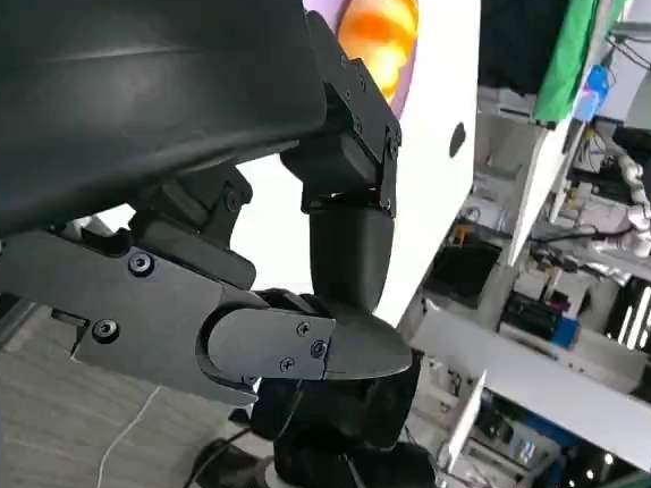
Of the two, the point at (525,26) and the point at (35,469), which one is farther back? -> The point at (35,469)
I want to know how far the plated bread is from the camera. Use inches. -> Approximately 13.2 inches
